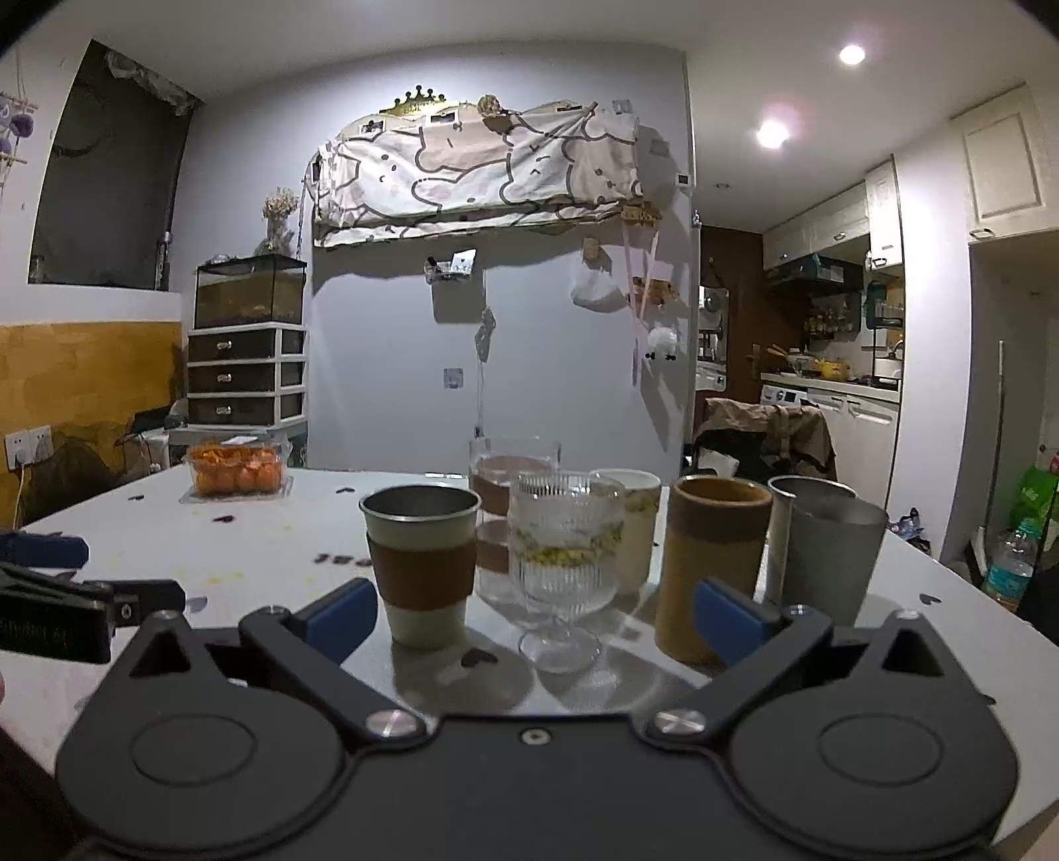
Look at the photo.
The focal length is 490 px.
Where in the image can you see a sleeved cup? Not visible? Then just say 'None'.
423,563

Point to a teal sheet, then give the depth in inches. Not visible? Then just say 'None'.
None

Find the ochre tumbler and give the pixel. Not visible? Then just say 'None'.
713,563

